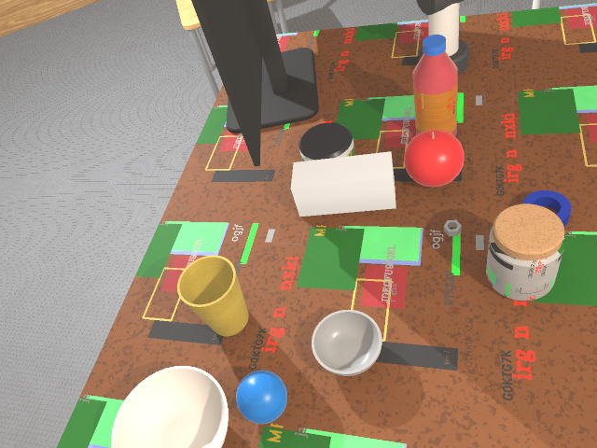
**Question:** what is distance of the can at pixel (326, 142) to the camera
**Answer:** 32.2 in

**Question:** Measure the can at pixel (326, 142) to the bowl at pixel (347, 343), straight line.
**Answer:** 12.9 in

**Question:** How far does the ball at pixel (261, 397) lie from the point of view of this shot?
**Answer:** 21.9 in

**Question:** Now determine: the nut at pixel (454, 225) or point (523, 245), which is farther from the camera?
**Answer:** the nut at pixel (454, 225)

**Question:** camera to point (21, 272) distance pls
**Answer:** 82.6 in

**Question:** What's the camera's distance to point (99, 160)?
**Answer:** 97.2 in

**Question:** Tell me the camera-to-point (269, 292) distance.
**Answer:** 27.7 in

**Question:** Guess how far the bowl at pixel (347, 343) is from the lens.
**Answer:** 24.8 in

